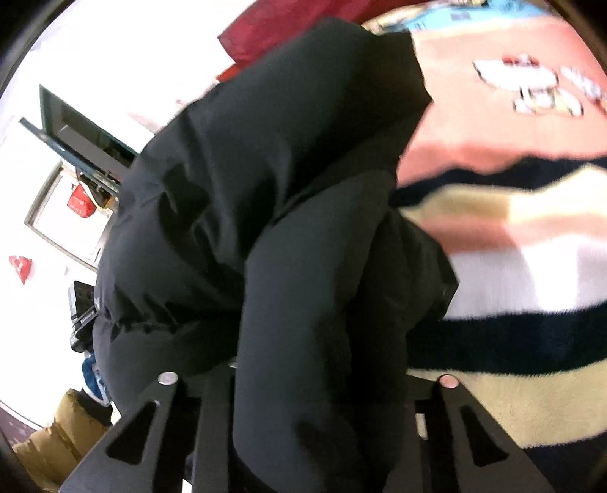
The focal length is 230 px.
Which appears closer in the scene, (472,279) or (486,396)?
(486,396)

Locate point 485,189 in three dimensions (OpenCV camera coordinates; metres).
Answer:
(0.127, -0.050, 0.127)

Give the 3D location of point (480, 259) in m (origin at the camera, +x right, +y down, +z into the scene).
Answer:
(0.109, 0.000, 0.118)

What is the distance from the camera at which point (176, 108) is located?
0.965 m

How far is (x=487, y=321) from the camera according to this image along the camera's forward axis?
0.102 metres

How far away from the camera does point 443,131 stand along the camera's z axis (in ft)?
0.607

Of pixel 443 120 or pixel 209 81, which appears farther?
pixel 209 81

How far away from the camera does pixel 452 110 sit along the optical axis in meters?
0.188

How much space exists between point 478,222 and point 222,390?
0.161m

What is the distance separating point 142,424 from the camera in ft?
0.144

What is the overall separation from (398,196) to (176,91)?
1462 mm

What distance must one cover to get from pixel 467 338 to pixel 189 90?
5.288ft

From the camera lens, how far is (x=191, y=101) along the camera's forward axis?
1028mm

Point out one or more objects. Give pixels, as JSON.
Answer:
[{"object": "blanket", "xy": [531, 266]}]

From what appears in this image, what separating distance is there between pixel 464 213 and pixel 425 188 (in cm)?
5.2

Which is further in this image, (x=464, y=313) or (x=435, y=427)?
(x=464, y=313)

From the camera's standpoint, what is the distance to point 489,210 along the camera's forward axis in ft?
0.381

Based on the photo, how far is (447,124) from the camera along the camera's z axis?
0.185 metres
